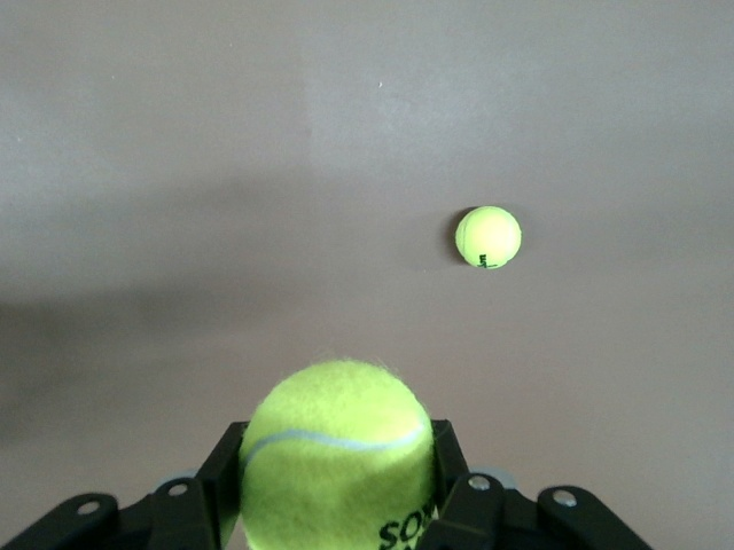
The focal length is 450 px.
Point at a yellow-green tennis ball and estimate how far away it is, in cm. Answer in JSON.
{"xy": [487, 234], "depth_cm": 45.6}
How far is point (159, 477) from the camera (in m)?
0.550
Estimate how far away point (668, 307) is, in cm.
56.6
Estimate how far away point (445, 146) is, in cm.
47.9
